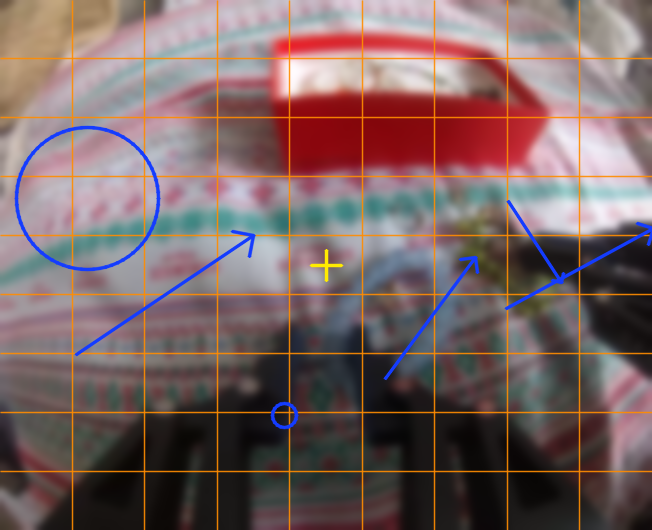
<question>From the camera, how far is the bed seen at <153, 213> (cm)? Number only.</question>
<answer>13.7</answer>
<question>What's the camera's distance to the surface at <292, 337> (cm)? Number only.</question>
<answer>10.4</answer>
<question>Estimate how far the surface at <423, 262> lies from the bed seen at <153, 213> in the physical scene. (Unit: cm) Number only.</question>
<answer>15.3</answer>
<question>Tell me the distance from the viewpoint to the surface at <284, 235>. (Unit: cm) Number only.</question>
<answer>14.9</answer>
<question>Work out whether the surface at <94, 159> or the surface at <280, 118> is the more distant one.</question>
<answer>surface at <94, 159></answer>
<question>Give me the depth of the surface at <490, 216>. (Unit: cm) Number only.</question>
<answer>15.0</answer>
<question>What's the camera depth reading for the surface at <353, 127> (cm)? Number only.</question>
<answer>13.6</answer>
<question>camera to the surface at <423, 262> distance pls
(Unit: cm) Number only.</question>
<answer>14.0</answer>
